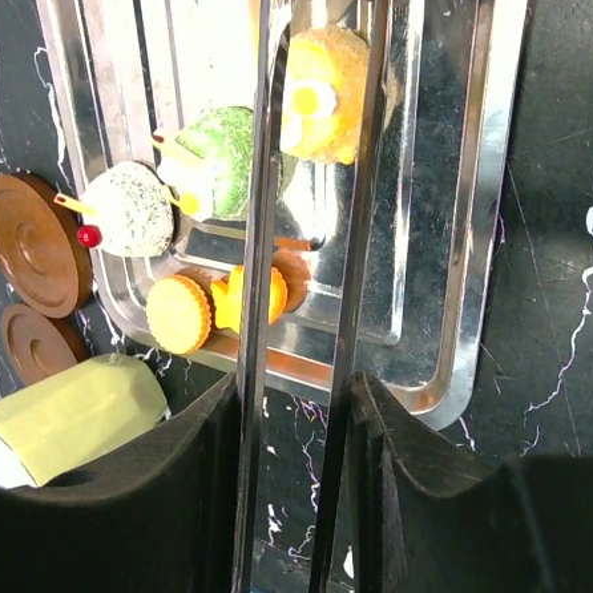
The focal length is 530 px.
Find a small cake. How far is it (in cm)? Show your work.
Location: (327, 57)
Opposite edges: (315, 161), (332, 27)
Size in pixels = √((332 − 315)² + (161 − 27)²) = 135 px
True size ≈ 5.2 cm
Distance from the camera = focal length × true size ÷ size in pixels = 530 × 5.2 ÷ 135 = 20.4 cm
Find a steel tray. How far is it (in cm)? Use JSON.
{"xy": [138, 64], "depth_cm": 27.8}
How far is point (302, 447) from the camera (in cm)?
33.5
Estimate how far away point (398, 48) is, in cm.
20.9
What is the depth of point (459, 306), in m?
0.240
